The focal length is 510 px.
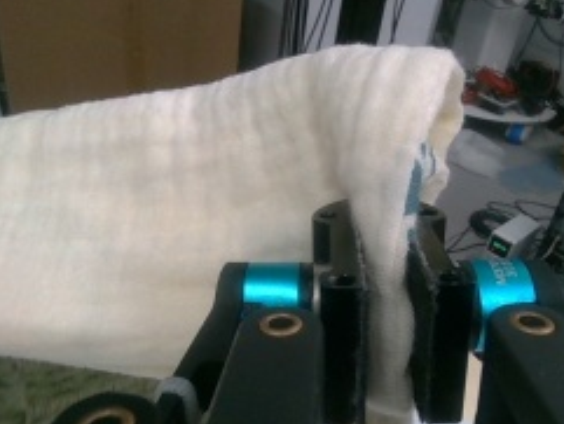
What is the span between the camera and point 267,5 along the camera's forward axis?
7.313ft

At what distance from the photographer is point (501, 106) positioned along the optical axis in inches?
102.44

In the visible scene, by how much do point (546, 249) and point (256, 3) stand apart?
63.48 inches

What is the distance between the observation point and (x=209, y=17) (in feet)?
5.318

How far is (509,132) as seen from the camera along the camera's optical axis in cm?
271.0

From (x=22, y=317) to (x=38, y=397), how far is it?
0.343 feet

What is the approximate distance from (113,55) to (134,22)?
0.115 m

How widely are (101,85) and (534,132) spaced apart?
2386 millimetres

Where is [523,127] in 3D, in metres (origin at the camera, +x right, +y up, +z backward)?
(1.311, 0.459, -2.675)

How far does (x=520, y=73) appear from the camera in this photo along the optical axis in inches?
115.31

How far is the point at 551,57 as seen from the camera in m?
3.082

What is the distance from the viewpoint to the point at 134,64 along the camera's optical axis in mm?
1599

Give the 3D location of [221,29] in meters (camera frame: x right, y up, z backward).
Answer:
(-0.189, 0.581, -1.655)

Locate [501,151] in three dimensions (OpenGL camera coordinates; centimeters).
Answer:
(113.9, 31.5, -255.4)

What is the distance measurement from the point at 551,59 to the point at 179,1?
253.0cm

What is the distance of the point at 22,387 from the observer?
0.252 metres

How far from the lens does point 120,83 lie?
1.605 m
